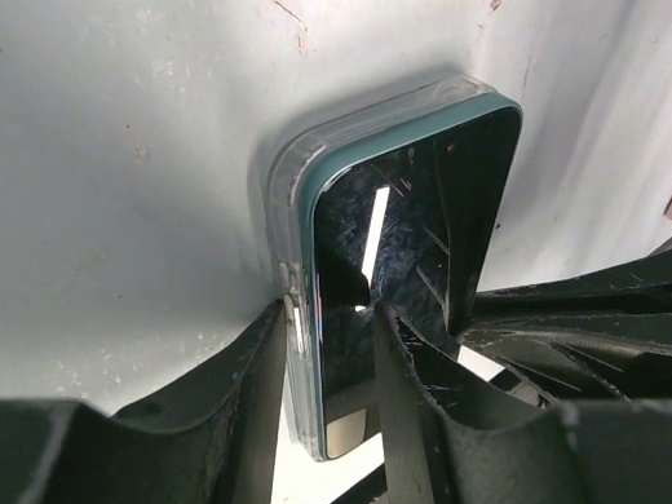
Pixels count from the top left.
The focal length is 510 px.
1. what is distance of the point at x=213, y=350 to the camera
Around 5.6 inches.
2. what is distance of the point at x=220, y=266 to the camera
Around 4.9 inches.
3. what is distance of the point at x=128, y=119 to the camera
Around 3.6 inches.
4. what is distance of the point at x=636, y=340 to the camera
Around 6.7 inches.
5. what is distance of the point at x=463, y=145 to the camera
Around 5.0 inches.
